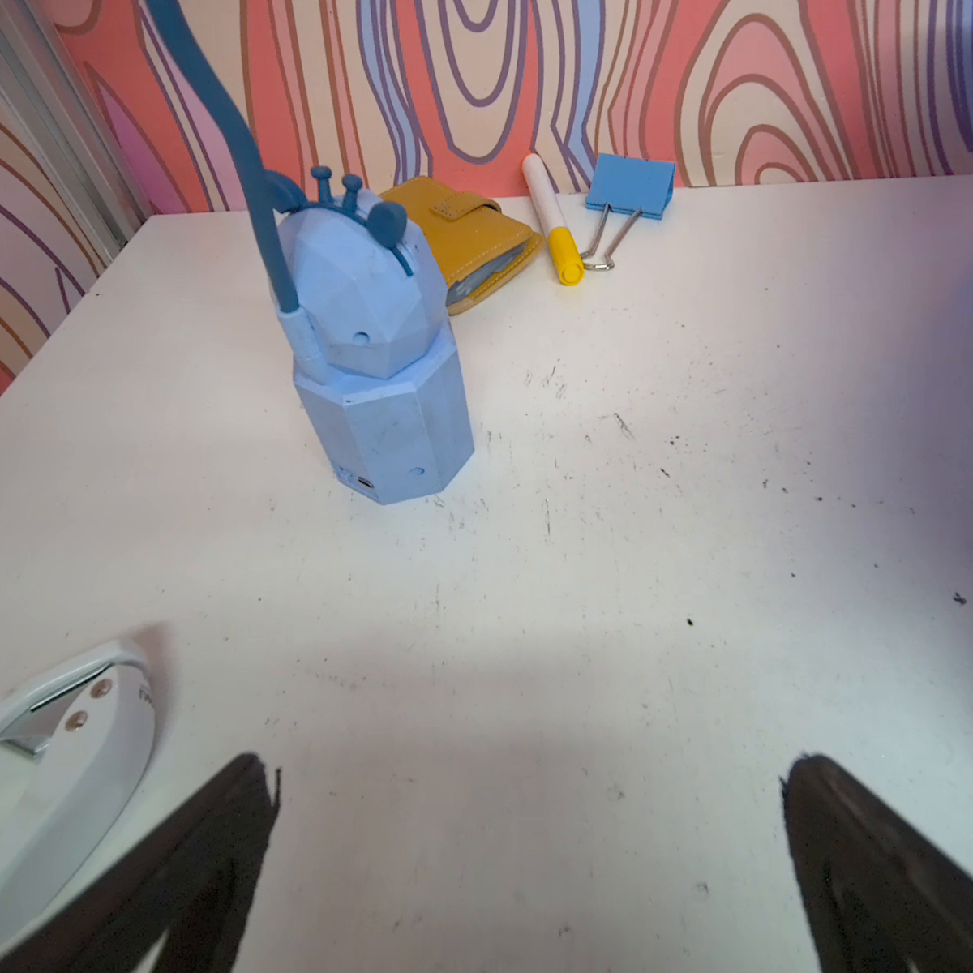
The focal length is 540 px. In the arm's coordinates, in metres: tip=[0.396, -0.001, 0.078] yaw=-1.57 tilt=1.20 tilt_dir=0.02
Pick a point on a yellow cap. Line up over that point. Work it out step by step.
Yellow cap: pixel (563, 248)
Spot straight below the gripper: (538, 861)
Error right in the picture ≈ 0.018 m
Error up in the picture ≈ 0.267 m
Picture right, in the arm's axes = (cos(yaw), sin(yaw)) = (cos(-1.57), sin(-1.57)) = (0.001, -1.000)
Picture up, in the arm's axes = (-sin(yaw), cos(yaw)) = (1.000, 0.001)
Move = error right × picture right + error up × picture up = 0.018 × (0.001, -1.000) + 0.267 × (1.000, 0.001) = (0.267, -0.018) m
New position = tip + move = (0.396, -0.001) + (0.267, -0.018) = (0.663, -0.019) m
Length of the move = √(0.267² + (-0.018)²) = 0.268 m
Lined up before the move (within 0.02 m)? 0.268 ≥ 0.02, so no
